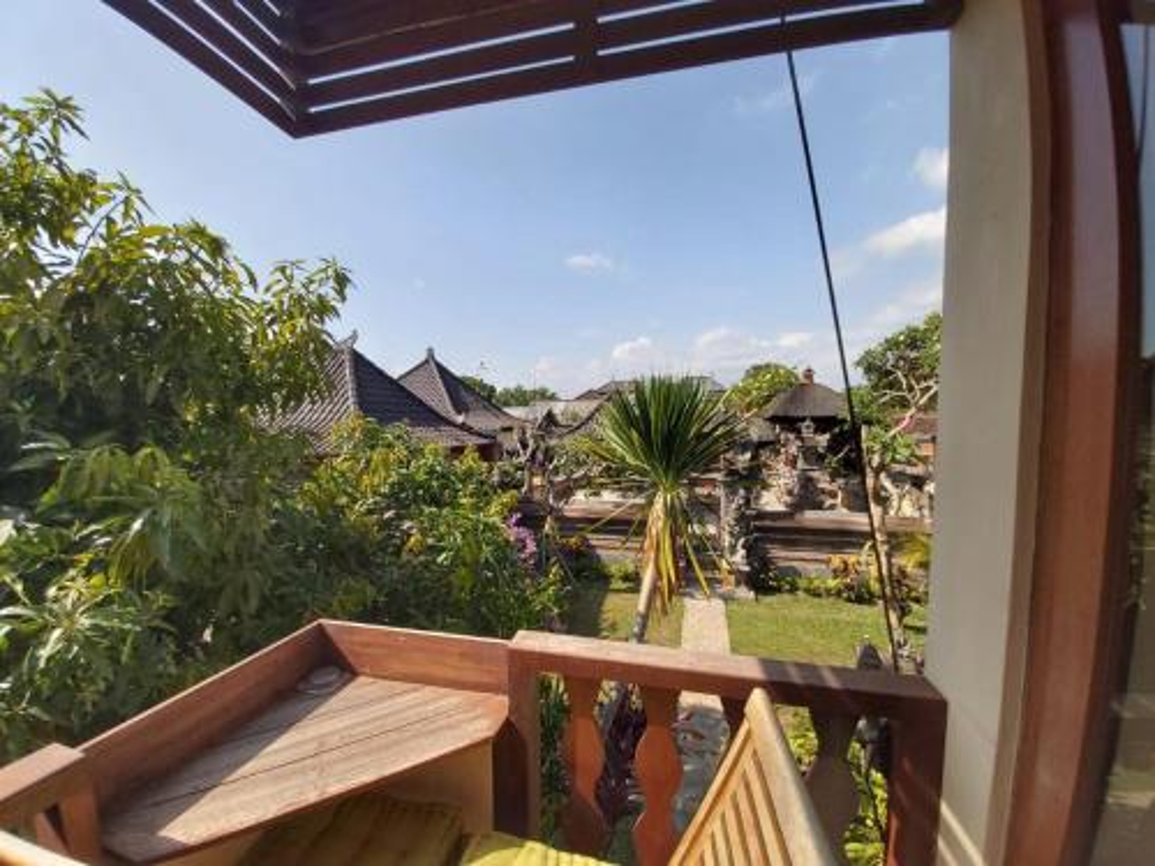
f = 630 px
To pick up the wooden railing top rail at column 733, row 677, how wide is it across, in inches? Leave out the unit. 3.6
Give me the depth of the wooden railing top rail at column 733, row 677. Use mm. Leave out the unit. 1528
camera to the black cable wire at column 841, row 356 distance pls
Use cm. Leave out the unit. 182.5
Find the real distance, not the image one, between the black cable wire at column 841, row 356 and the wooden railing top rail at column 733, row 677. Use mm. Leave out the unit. 953
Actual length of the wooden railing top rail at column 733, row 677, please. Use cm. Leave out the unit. 105.8
